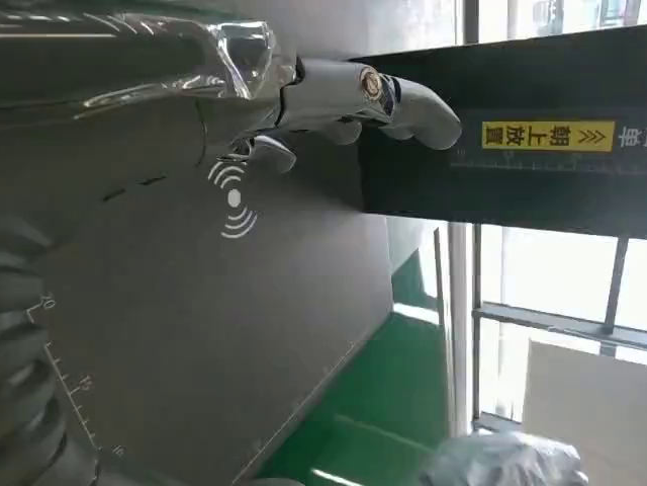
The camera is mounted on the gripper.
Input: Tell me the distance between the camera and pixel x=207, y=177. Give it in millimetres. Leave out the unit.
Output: 255
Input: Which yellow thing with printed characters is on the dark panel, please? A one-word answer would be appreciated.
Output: Label
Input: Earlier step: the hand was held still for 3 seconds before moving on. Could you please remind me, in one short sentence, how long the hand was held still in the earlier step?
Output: The hand was held still for 3 seconds.
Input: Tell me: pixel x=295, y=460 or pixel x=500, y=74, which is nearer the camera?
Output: pixel x=500, y=74
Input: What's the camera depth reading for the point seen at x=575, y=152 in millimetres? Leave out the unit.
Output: 294
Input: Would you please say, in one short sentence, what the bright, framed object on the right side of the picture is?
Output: It is a window with daylight coming through.
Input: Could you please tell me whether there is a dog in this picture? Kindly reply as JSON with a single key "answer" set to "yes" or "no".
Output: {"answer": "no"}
